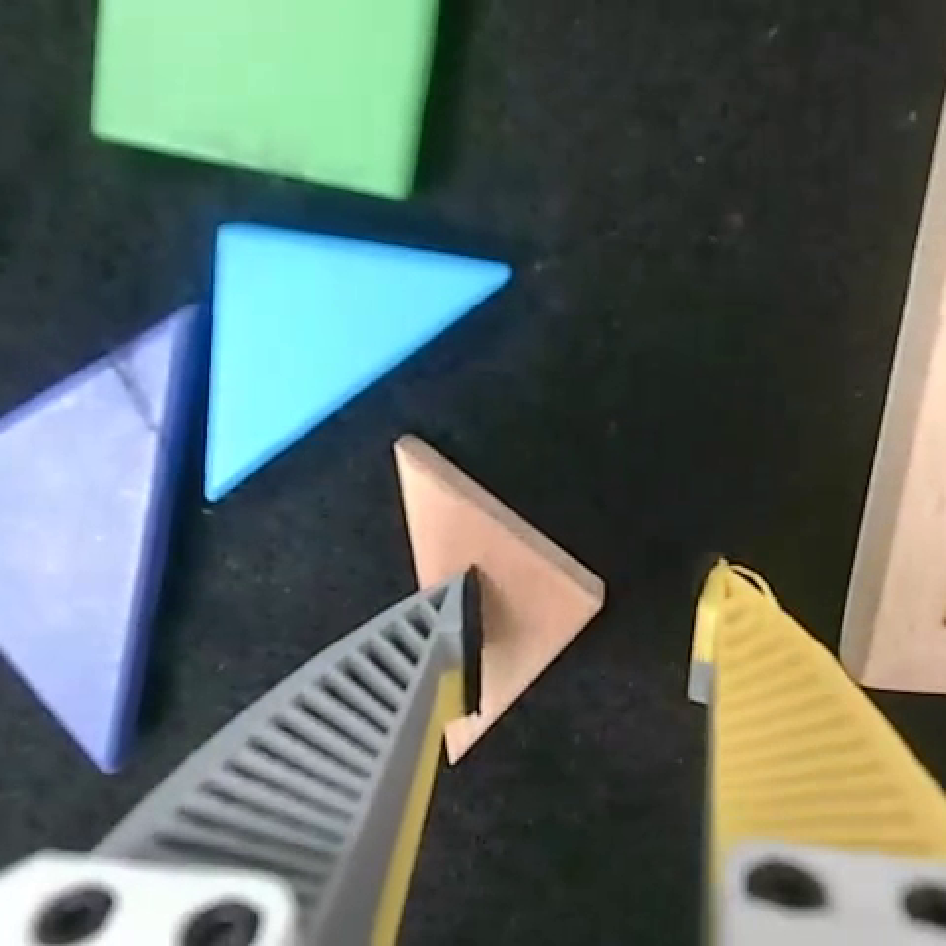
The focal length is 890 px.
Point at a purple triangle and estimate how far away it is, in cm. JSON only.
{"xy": [52, 533], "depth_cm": 11.0}
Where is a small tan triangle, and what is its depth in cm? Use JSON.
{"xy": [493, 582], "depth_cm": 11.9}
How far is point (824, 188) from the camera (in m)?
0.111
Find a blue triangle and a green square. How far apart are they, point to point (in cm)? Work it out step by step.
Blue triangle: pixel (318, 336), depth ≈ 10.4 cm
Green square: pixel (265, 89), depth ≈ 9.7 cm
Difference in the image plane ≈ 2.6 cm
Depth difference = 10.4 − 9.7 = 0.7 cm
Distance = √(difference in the image plane² + depth difference²) = √(2.6² + 0.7²) = 2.7 cm
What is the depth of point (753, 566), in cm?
12.5
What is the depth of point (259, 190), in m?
0.108
